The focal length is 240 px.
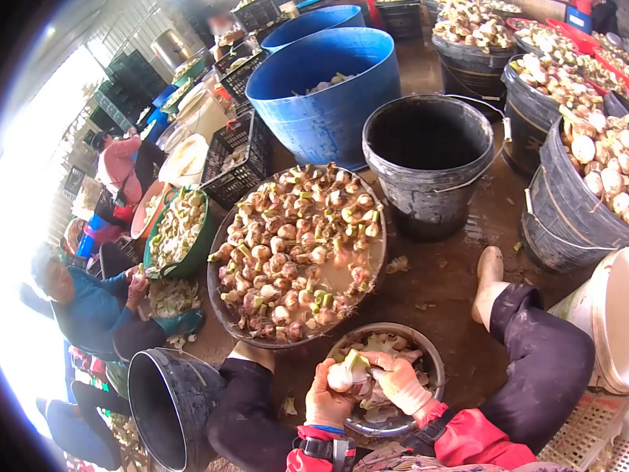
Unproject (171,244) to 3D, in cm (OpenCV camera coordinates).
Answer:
(-79.3, 3.7, 117.7)

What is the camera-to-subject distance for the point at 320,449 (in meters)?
0.290

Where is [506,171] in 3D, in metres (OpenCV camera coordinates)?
(0.734, -0.267, 0.710)

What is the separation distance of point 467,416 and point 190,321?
1095 millimetres

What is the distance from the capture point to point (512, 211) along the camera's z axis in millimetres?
675

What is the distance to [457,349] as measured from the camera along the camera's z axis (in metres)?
0.558

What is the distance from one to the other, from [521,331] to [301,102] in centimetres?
80.6

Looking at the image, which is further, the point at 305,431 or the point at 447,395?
the point at 447,395

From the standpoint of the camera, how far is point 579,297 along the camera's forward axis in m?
0.271

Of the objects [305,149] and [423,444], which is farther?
[305,149]

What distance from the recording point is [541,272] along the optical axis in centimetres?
52.6

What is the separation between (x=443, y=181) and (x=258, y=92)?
94.8 centimetres

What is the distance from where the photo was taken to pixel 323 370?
1.346 ft

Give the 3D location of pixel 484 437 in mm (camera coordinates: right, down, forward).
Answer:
(217, 284, 185)

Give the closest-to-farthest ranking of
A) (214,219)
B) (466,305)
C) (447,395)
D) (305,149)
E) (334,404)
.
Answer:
(334,404), (447,395), (466,305), (305,149), (214,219)

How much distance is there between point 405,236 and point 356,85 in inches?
20.68

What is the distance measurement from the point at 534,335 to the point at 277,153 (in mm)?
1351

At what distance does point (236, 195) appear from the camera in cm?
116.9

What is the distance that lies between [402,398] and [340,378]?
11.8 cm

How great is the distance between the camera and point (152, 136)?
2363mm

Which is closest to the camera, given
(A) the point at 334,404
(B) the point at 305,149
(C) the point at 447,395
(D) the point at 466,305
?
(A) the point at 334,404

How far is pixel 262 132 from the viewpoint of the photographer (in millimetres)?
1230
